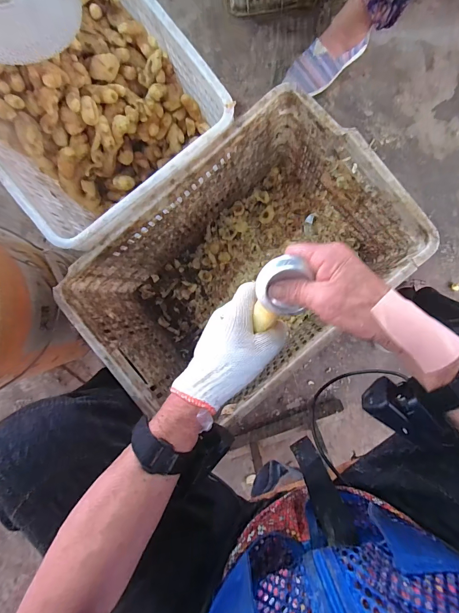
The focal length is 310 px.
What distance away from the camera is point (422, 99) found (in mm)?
689

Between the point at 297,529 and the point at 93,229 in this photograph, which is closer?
the point at 297,529

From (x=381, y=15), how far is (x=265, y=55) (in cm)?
28.9

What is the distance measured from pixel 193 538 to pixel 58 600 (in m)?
0.151

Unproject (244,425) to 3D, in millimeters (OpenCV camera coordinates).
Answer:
(38, 273, 760)

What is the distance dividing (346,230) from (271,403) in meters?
0.436

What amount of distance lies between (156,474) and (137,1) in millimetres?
704

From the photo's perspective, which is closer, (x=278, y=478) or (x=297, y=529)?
(x=297, y=529)

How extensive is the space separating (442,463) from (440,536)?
0.068 metres

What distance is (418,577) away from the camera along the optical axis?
0.233m

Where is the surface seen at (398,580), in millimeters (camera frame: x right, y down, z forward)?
(123, 195, 233)

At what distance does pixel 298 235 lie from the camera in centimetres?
69.3

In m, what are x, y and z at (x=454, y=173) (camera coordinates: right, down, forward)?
(0.537, -0.318, 0.685)

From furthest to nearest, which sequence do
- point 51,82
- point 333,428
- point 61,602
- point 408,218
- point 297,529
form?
point 333,428 > point 51,82 > point 408,218 > point 297,529 > point 61,602

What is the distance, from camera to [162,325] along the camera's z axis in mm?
768

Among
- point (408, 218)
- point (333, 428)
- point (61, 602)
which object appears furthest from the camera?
point (333, 428)

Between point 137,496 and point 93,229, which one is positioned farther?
point 93,229

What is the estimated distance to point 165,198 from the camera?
0.500 m

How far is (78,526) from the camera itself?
286mm

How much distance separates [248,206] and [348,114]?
330 millimetres

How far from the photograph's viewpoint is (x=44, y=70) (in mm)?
538

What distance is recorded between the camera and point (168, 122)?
2.103 ft

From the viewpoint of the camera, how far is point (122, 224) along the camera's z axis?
19.88 inches
